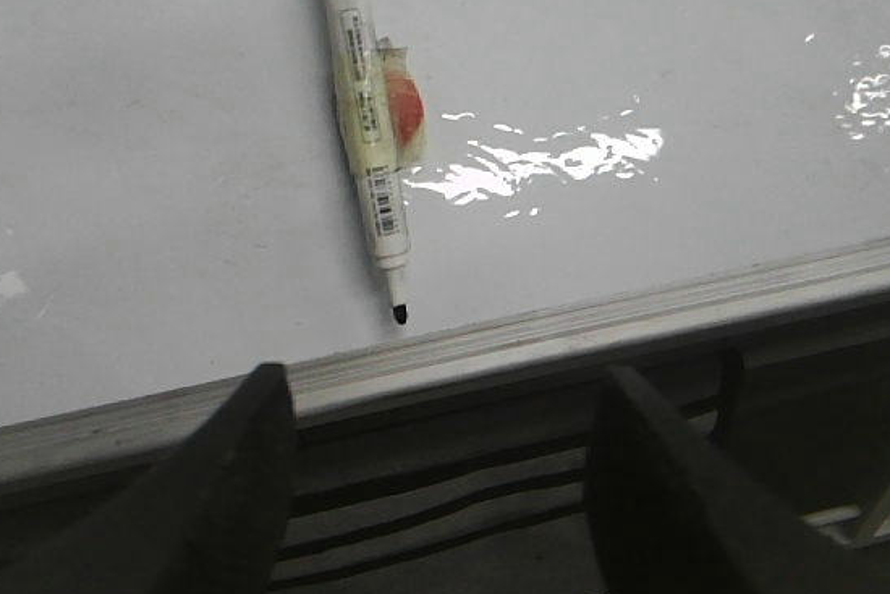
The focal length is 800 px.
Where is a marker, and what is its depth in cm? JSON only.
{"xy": [364, 117], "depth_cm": 26.0}
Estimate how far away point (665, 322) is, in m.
0.301
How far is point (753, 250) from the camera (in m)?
0.306
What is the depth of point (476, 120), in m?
0.289
